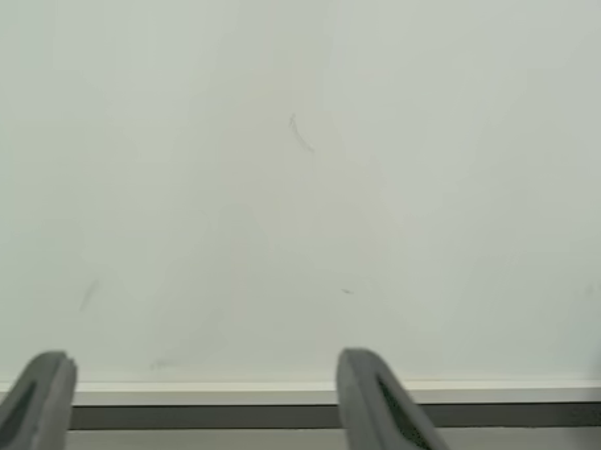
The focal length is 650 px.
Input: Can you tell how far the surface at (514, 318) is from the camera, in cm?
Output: I'd estimate 77.5 centimetres.
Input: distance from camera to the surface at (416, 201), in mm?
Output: The depth is 686 millimetres.
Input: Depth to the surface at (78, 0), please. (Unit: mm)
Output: 546 millimetres or so.
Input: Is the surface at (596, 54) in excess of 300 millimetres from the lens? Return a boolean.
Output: True
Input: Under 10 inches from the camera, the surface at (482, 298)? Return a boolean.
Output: False
